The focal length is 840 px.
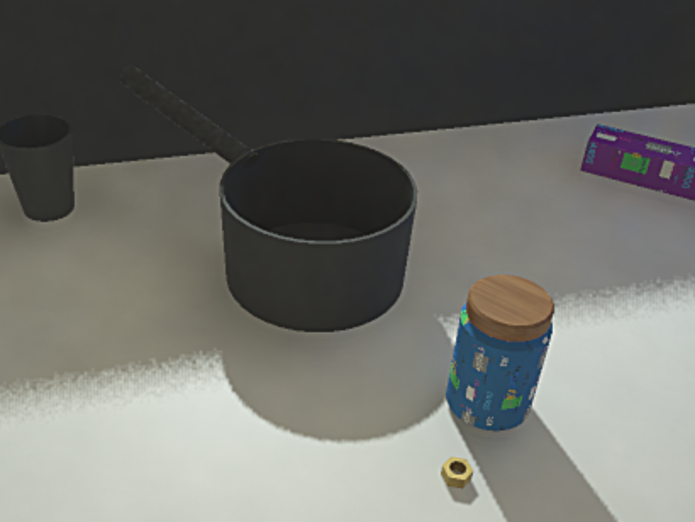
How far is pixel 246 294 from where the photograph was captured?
720 mm

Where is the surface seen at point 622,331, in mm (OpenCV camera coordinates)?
(241, 62, 741)

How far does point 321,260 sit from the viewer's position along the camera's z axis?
0.668 m

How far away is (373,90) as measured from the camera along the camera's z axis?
1.114 metres

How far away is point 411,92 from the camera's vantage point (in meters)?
1.132

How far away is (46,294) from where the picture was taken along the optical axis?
2.414ft

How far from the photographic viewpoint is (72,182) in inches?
32.42

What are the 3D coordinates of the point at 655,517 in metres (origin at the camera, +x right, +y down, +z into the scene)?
(0.213, 0.178, 0.581)

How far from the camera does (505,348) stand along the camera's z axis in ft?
1.907

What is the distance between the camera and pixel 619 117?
107.8 centimetres

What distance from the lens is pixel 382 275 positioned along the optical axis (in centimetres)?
70.5
